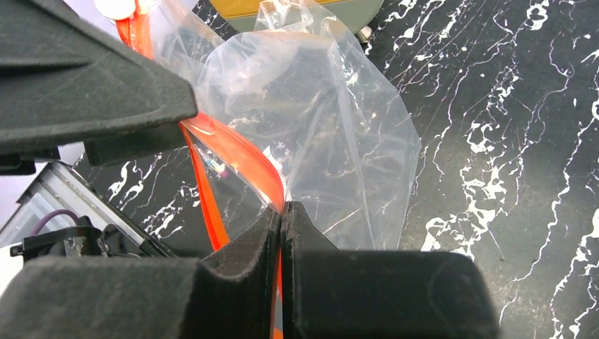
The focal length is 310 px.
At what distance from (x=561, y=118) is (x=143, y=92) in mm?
432

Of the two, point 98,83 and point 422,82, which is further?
point 422,82

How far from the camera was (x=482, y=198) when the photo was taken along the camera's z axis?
1.125 feet

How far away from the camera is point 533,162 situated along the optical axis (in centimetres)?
34.0

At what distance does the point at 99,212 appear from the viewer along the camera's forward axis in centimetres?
49.3

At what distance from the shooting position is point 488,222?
13.10 inches

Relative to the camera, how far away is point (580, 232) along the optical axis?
1.005 ft

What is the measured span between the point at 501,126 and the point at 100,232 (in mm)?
492

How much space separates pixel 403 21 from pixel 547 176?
0.29 metres

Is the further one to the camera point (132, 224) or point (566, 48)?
point (132, 224)

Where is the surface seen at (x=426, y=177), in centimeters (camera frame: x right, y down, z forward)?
(15.3, 0.6, 36.8)

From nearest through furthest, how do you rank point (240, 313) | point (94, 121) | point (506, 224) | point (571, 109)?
1. point (240, 313)
2. point (94, 121)
3. point (506, 224)
4. point (571, 109)

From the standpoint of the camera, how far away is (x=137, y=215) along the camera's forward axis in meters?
0.47

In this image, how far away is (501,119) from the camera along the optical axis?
0.37 meters

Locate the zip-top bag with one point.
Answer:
(332,127)

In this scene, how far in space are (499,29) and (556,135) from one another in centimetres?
16.5

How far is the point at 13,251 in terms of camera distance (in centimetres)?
30.2

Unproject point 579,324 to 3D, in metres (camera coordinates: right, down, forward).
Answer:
(0.260, 0.141, 0.283)
